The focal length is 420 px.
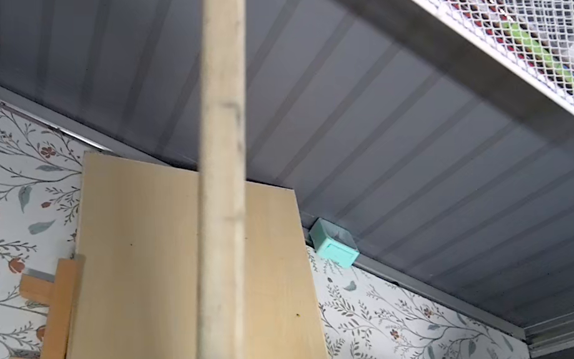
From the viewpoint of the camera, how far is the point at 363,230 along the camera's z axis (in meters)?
0.669

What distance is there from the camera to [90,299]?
0.377 metres

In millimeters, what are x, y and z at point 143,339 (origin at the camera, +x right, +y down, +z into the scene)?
(-142, 148, 382)

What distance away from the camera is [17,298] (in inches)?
14.67

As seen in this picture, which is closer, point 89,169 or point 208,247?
point 208,247

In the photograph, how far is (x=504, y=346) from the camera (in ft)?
2.487

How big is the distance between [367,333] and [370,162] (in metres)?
0.223

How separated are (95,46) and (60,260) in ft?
0.759

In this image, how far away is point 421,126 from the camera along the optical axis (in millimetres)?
537

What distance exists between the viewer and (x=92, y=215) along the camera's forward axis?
432 mm

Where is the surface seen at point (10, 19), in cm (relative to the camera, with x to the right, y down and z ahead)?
(-30.8, -16.7, 45.2)

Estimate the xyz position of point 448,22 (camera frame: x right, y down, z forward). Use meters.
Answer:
(0.101, -0.092, 0.316)

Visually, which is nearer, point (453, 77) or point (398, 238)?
point (453, 77)

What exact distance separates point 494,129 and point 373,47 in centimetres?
17.4

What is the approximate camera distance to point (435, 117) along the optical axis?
20.76 inches

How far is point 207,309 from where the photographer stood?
2.85 inches

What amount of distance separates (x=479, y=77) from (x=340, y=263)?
28.2 centimetres

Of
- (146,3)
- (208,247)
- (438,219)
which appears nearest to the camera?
(208,247)

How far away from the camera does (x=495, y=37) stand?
33.9 cm

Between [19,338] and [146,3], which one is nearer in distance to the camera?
[19,338]

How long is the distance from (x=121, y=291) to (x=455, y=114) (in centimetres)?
40.9

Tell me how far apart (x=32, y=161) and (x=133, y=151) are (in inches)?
5.23

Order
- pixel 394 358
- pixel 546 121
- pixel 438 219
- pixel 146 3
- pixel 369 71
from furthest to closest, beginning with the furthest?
pixel 438 219
pixel 394 358
pixel 546 121
pixel 369 71
pixel 146 3
